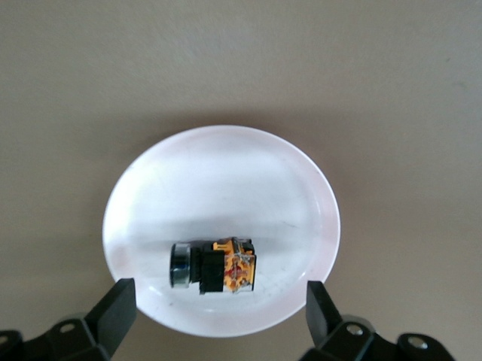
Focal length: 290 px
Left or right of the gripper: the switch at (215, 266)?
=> left
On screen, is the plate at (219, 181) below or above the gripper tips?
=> above
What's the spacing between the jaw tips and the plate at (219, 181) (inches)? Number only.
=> 3.6
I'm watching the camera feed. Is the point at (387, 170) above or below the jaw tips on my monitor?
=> above
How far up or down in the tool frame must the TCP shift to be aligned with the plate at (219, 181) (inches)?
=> up: 2.0
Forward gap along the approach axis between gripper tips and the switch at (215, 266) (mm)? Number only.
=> 60
